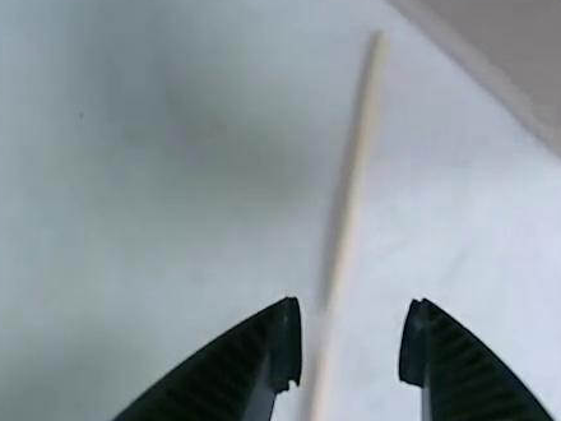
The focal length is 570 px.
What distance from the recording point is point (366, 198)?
0.18 metres

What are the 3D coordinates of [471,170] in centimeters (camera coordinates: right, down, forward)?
(6.2, -1.3, 18.3)

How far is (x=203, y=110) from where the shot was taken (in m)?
0.19

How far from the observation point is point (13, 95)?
197 millimetres

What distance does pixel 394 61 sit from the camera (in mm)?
191

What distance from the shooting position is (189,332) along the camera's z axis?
0.18 metres

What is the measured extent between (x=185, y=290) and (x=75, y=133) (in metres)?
0.06

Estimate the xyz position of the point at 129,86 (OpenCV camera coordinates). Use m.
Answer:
(-0.048, -0.040, 0.195)

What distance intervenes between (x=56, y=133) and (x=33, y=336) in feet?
0.21

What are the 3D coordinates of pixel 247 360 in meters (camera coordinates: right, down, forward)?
(-0.007, 0.030, 0.114)

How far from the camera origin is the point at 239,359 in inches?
4.51

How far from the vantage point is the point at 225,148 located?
0.622 feet

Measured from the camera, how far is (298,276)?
0.18 m

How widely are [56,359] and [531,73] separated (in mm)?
166

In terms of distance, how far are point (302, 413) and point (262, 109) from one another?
0.10 meters

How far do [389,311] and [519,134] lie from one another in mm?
72

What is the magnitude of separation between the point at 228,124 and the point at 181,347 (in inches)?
2.86

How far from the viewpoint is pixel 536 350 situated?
0.17 meters
